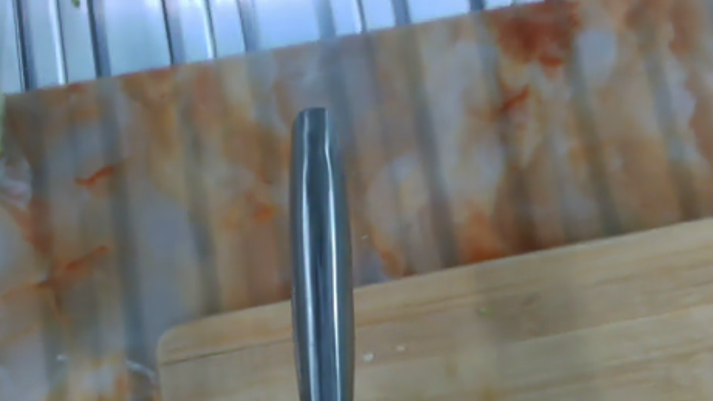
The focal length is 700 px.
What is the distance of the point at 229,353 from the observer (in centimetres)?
32.3

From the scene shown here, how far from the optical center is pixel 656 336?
322mm

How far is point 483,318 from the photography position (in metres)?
0.325

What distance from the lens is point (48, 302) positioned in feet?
1.136

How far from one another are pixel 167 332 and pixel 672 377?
23.3 centimetres

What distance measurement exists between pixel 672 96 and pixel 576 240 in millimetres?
90

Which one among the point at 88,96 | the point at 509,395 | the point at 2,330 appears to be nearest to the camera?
the point at 509,395

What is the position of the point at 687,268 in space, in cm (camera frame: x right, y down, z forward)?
(15.3, 3.2, 32.9)

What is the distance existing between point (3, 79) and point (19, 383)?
6.27 inches

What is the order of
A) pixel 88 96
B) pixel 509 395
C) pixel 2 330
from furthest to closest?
pixel 88 96 > pixel 2 330 > pixel 509 395

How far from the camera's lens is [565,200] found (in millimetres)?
353

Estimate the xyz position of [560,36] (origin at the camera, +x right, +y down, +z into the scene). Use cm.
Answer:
(10.6, -8.5, 37.2)

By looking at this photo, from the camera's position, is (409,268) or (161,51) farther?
(161,51)

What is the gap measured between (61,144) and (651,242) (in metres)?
0.298

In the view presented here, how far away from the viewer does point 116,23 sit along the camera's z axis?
377 mm

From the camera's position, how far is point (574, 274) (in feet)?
1.079

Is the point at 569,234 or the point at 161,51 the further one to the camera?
the point at 161,51

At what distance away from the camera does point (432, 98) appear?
36.6 centimetres

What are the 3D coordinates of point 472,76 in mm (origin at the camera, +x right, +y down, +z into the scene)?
(60, -64, 368)

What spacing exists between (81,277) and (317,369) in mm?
240

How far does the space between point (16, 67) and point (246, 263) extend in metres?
0.165

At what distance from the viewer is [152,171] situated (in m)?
0.359
